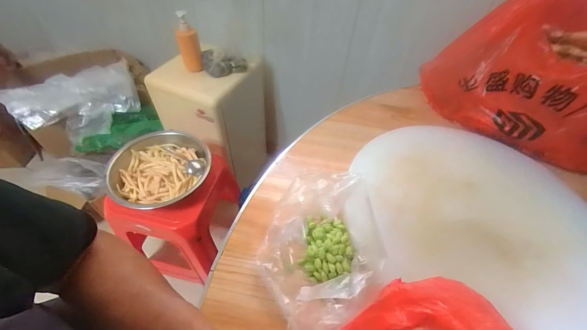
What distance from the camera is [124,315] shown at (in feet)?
0.963

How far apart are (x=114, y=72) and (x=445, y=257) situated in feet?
4.759

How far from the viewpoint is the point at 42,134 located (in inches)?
46.28

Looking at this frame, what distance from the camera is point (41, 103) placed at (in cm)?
109.6

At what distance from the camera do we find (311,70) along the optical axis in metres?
1.143

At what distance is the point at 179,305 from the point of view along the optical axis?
0.967 ft

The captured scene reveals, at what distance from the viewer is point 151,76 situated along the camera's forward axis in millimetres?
889

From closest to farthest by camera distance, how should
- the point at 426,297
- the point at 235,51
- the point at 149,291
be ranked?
the point at 426,297
the point at 149,291
the point at 235,51

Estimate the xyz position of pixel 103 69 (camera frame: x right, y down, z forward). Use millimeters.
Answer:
(-886, -446, 1222)

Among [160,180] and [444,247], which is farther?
[160,180]

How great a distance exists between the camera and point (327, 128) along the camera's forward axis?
595 millimetres

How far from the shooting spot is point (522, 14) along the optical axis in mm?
457

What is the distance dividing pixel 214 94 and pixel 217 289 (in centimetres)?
66.3

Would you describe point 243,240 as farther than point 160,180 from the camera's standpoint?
No

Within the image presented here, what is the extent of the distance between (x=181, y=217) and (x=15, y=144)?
3.602 feet

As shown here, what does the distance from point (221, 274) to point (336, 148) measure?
348 millimetres

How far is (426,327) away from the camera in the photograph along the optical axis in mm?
266

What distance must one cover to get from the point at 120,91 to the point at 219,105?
2.112ft

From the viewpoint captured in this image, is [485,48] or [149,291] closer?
[149,291]

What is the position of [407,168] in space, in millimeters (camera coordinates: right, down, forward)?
(208, 6, 475)

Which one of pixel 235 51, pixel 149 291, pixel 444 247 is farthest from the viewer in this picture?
pixel 235 51

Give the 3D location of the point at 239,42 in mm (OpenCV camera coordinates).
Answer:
(-184, -414, 885)

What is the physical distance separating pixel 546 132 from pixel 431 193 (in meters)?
0.232
